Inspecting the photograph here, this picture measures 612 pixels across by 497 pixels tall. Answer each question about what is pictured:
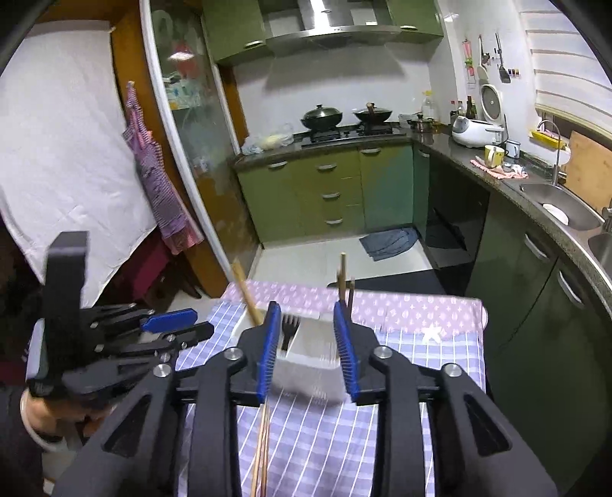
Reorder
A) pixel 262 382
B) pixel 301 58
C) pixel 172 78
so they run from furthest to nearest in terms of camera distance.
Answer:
pixel 301 58, pixel 172 78, pixel 262 382

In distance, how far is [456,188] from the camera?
93.8 cm

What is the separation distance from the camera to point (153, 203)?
3.580 feet

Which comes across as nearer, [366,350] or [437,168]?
[366,350]

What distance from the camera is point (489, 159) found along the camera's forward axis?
27.49 inches

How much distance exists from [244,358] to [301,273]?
65.22 inches

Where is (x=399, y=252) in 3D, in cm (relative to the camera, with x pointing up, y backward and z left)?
(-0.1, -167.3, -72.2)

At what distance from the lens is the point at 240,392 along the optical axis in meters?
0.064

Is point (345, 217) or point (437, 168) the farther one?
point (345, 217)

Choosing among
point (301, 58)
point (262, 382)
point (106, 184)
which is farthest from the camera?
point (301, 58)

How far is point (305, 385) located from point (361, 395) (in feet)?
0.888

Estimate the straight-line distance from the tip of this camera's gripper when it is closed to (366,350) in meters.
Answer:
0.053

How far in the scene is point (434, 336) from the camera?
0.369 metres

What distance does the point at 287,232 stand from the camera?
193.5cm

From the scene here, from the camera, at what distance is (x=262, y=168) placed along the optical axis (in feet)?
5.226

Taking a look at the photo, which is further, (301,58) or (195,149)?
(301,58)

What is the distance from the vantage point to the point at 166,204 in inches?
43.29

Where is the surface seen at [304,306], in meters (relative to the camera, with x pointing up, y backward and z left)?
(-0.117, -0.506, -0.002)

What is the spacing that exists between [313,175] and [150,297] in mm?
1396

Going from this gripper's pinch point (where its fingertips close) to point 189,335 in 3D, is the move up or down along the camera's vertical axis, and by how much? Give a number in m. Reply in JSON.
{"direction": "down", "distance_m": 0.035}

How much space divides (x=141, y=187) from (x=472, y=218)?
66.38 inches

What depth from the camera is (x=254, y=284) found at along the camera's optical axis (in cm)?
60.0

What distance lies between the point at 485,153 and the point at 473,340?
2.841ft

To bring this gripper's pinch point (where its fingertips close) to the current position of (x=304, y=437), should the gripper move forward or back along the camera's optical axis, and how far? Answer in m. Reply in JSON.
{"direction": "forward", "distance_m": 0.150}

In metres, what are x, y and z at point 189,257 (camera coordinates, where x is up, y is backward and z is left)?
(-0.031, -1.449, 0.765)

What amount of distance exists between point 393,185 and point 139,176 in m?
1.686

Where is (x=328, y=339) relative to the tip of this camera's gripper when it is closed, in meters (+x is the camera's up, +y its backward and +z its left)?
(-0.076, -0.159, -0.031)
